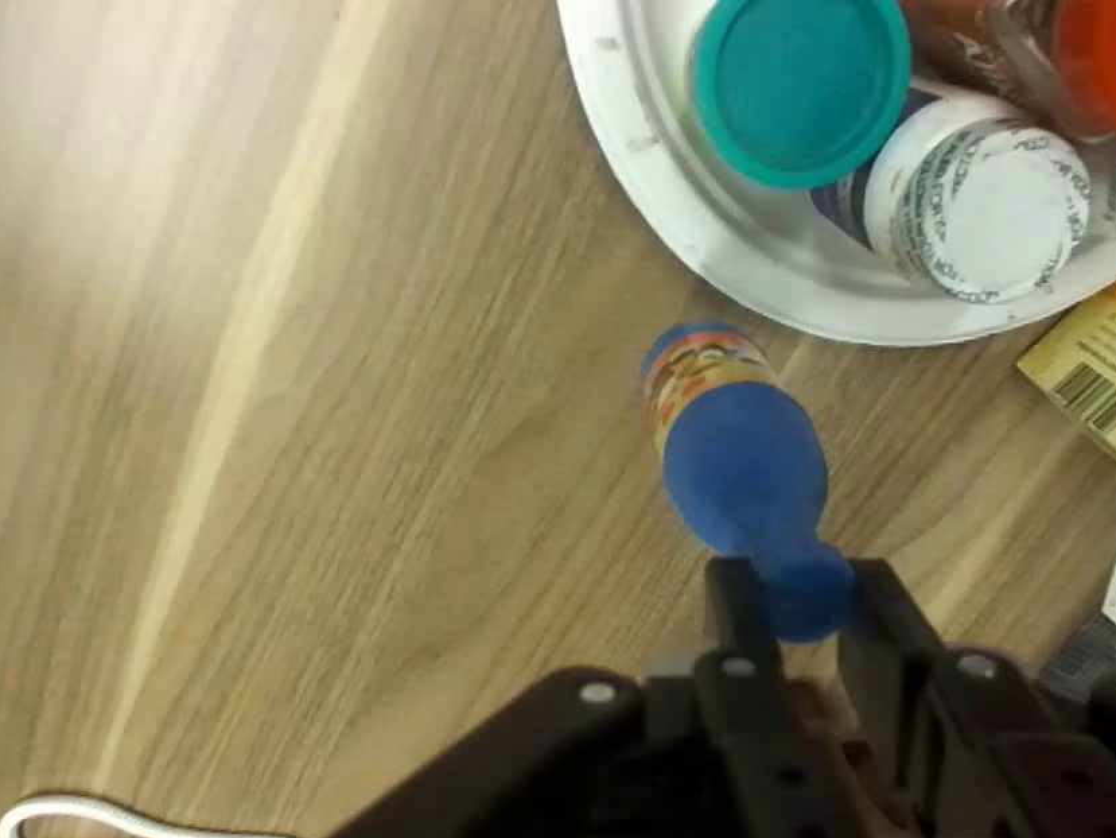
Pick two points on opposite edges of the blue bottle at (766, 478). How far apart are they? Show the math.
Real size: about 3.2 cm
Edges: (671, 501), (826, 464)
Size in the image = sqrt((826 - 671)^2 + (501 - 464)^2) = 159 px
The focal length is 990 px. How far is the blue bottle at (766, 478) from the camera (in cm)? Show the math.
Distance from the camera = focal length * real size / size in the image = 990 * 3.2 / 159 = 19.9 cm
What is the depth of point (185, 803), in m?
0.39
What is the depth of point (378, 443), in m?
0.32
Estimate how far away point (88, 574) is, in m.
0.33
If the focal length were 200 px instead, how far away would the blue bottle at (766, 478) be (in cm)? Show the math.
Distance from the camera = focal length * real size / size in the image = 200 * 3.2 / 159 = 4.0 cm
